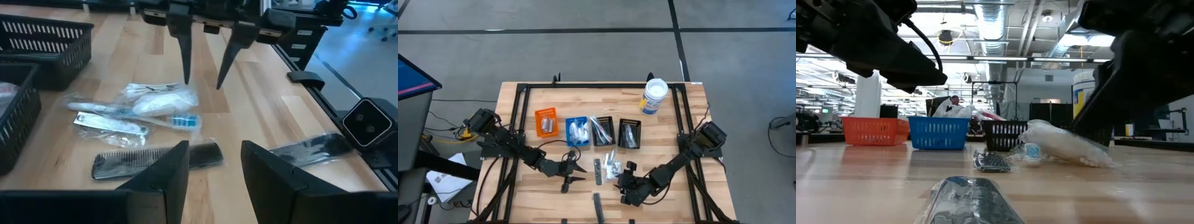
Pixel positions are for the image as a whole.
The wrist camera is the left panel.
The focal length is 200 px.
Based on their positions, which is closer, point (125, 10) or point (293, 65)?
point (293, 65)

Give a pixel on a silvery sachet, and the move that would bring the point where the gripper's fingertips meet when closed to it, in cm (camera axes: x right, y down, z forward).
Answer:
(110, 125), offset (-11.0, -0.6, 11.6)

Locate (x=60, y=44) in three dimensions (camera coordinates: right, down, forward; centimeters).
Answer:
(-21.9, -10.9, 31.3)

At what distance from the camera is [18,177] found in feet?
0.59

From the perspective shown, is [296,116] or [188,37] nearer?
[188,37]

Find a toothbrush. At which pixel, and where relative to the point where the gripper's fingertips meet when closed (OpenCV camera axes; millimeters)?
(134,114), offset (-84, -18, 114)

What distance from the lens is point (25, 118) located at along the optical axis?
0.20 meters

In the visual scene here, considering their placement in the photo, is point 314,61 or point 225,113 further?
point 314,61

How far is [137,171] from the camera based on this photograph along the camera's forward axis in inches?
7.70

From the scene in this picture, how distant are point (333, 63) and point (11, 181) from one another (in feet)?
9.22

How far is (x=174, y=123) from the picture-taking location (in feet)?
0.76

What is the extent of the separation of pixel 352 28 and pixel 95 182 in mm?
4307

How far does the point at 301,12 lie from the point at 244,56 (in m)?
0.34

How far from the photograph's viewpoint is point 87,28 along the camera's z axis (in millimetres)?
290

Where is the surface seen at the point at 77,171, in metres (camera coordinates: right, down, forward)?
(-0.116, 0.054, 0.189)

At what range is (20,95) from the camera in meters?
0.18

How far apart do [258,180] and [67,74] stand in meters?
0.27

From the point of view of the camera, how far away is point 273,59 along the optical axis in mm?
396

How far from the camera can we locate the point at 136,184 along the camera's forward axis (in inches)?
2.38
